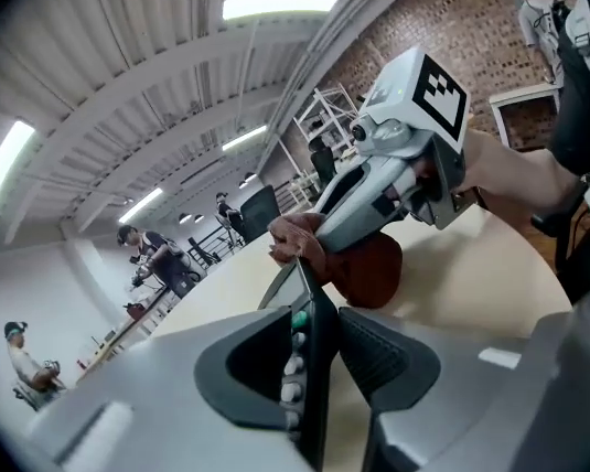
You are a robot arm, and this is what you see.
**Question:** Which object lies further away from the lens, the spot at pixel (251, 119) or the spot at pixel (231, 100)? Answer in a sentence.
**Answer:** Of the spot at pixel (251, 119) and the spot at pixel (231, 100), the one farther from the camera is the spot at pixel (251, 119).

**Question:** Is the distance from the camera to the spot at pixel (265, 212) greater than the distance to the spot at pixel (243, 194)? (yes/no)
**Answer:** No.

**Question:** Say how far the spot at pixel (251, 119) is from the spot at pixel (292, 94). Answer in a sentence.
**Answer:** The direct distance between the spot at pixel (251, 119) and the spot at pixel (292, 94) works out to 1.28 metres.

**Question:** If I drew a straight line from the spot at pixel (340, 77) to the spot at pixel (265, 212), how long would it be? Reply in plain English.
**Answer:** Straight-line distance, the spot at pixel (340, 77) to the spot at pixel (265, 212): 2.86 metres.

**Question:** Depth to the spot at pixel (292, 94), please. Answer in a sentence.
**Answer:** The estimated depth of the spot at pixel (292, 94) from the camera is 2.94 metres.

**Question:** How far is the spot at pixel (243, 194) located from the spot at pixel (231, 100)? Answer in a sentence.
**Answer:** The estimated distance from the spot at pixel (231, 100) to the spot at pixel (243, 194) is 2.81 metres.

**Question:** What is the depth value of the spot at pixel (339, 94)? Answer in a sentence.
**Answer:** From the look of it, the spot at pixel (339, 94) is 2.29 metres from the camera.

